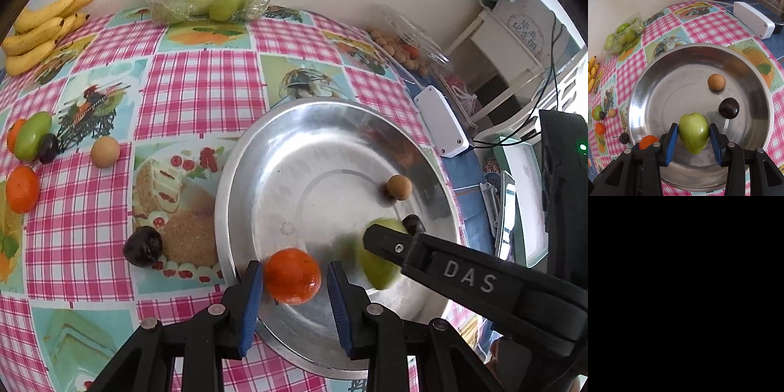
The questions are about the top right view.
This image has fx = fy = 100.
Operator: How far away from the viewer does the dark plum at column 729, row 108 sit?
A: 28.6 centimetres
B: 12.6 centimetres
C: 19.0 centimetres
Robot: B
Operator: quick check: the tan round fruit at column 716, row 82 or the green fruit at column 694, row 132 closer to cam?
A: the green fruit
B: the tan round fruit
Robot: A
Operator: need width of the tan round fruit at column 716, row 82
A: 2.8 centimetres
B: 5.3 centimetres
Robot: A
